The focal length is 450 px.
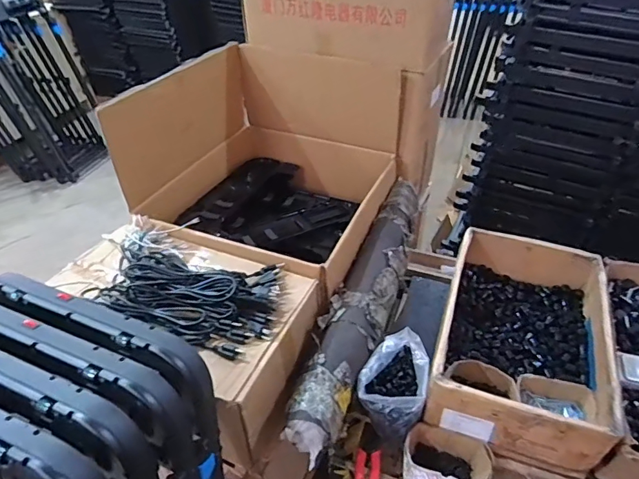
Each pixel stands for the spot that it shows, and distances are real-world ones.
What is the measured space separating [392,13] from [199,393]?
3.289ft

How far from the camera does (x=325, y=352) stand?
0.894 m

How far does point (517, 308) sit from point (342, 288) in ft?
1.607

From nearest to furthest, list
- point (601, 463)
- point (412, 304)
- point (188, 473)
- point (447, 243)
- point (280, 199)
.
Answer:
point (188, 473) < point (601, 463) < point (412, 304) < point (280, 199) < point (447, 243)

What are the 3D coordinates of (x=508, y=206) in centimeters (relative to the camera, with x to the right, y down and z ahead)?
(80.1, -13.5, 187.6)

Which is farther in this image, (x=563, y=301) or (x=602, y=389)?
(x=563, y=301)

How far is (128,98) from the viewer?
1055mm

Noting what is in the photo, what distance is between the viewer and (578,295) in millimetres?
1149

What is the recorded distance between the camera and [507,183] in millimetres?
1861

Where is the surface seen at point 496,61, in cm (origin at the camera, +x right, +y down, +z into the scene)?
(67.0, -67.2, 171.6)

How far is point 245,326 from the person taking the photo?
2.880 feet

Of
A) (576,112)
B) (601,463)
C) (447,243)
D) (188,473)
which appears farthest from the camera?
(447,243)

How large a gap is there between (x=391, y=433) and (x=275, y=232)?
67.1cm

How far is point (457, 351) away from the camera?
105.0 centimetres

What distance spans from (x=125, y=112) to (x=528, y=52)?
4.559 ft

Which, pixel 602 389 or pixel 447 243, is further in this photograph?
pixel 447 243

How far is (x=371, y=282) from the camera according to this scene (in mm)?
1019

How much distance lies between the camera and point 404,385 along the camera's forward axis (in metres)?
0.936

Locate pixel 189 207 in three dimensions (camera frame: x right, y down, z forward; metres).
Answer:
(-0.358, -0.086, 1.270)

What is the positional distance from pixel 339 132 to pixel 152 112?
1.855ft

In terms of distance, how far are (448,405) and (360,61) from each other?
3.064 ft

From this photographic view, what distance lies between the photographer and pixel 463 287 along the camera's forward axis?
1.198 metres

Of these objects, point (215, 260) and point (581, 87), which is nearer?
point (215, 260)
